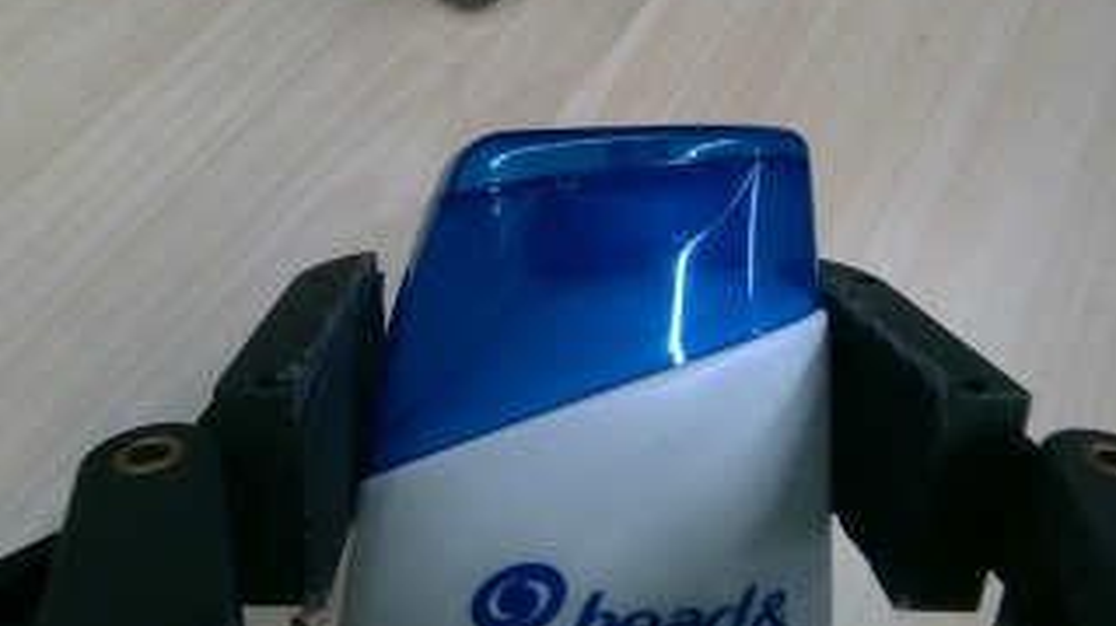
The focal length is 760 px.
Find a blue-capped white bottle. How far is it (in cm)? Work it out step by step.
Position in the image: (589, 543)
Edges: (379, 402), (823, 402)
Span in pixels = 823 - 379 = 444 px
Real span ≈ 4.8 cm
Distance = focal length × real span / span in pixels = 760 × 4.8 / 444 = 8.2 cm
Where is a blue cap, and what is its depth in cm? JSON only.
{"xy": [613, 257], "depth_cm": 8.1}
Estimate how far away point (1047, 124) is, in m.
0.212
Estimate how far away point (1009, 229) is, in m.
0.197
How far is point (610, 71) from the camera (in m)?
0.201
